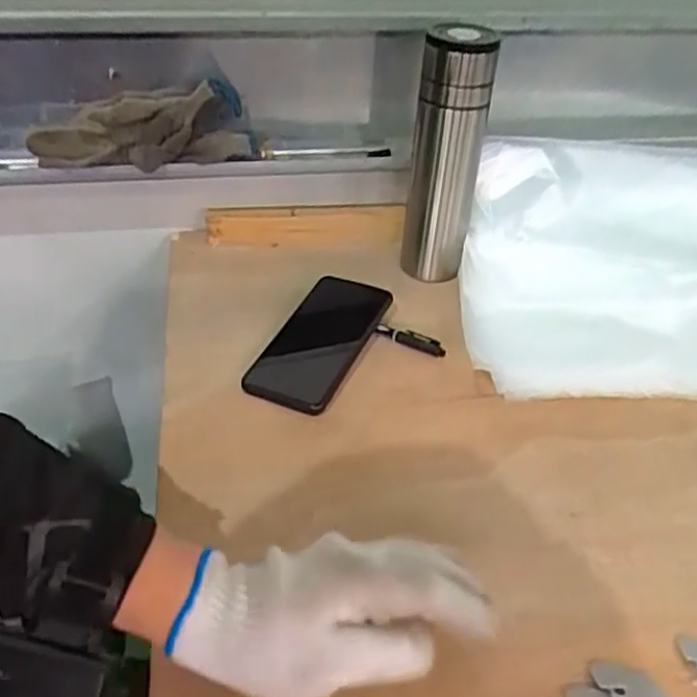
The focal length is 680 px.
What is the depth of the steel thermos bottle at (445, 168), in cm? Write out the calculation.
Edges: (468, 24), (425, 282)
Actual span ≈ 26.0 cm
Span in the image = √((468 - 425)² + (282 - 24)²) = 262 px
Depth = focal length · actual span / span in the image = 680 · 26.0 / 262 = 67.5 cm
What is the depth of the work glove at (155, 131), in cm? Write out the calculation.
Edges: (26, 145), (243, 116)
Actual span ≈ 21.1 cm
Span in the image = √((243 - 26)² + (145 - 116)²) = 219 px
Depth = focal length · actual span / span in the image = 680 · 21.1 / 219 = 65.5 cm
